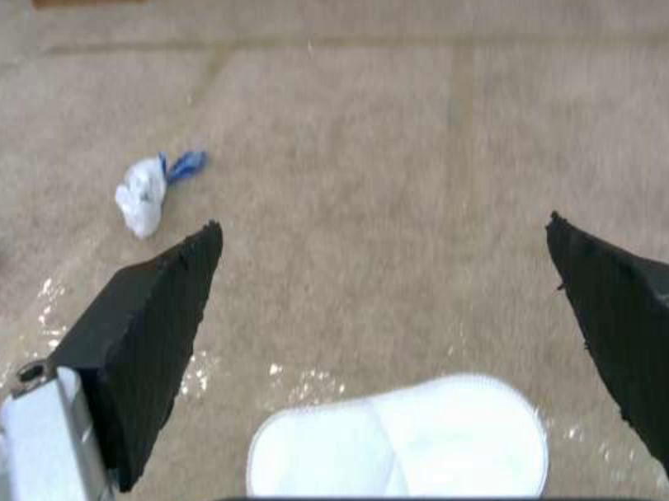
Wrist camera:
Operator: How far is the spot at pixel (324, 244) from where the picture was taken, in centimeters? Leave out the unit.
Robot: 55.2
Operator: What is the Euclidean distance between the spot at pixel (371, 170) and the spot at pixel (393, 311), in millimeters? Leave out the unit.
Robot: 209
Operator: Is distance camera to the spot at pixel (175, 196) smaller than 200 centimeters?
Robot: yep
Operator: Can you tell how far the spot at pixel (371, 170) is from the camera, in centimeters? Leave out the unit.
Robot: 62.2
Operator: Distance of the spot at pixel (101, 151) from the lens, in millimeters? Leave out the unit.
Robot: 784
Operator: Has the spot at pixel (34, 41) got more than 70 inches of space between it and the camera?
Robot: nope
